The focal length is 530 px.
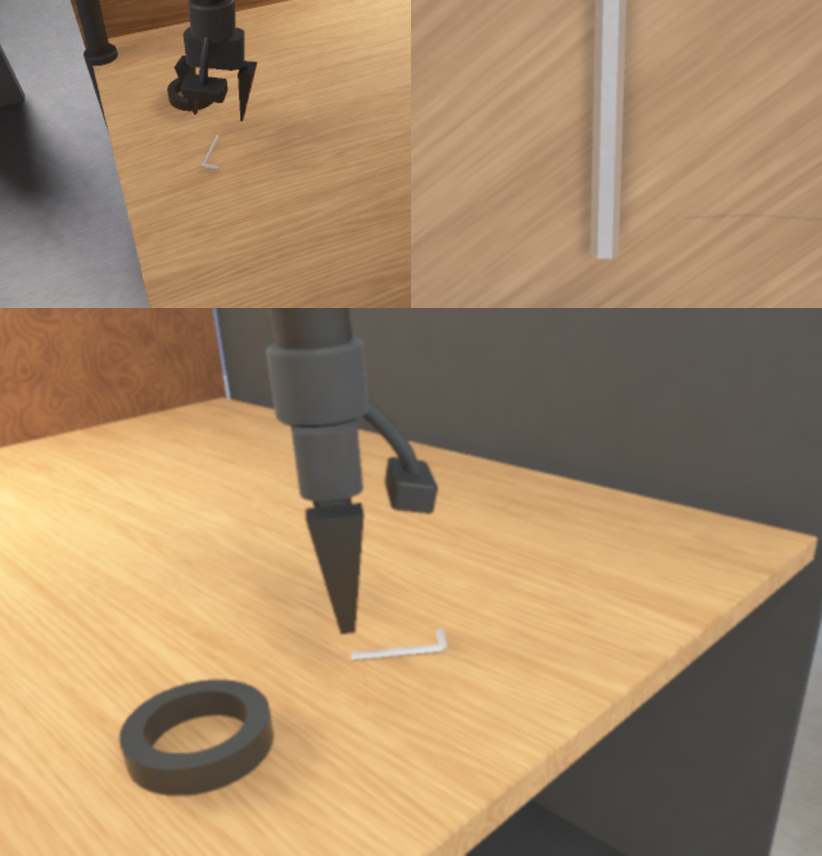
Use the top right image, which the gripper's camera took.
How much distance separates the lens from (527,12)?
140 mm

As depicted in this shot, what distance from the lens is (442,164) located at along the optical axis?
147mm

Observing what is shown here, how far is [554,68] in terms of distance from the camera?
0.469 ft

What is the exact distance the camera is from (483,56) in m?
0.141

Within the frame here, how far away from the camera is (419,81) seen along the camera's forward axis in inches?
5.59

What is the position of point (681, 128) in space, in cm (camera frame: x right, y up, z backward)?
(1.8, 0.7, -14.8)

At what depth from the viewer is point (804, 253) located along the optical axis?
0.514 ft

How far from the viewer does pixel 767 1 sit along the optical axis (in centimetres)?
14.2

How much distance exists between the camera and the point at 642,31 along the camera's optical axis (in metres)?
0.142

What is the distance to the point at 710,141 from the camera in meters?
0.149
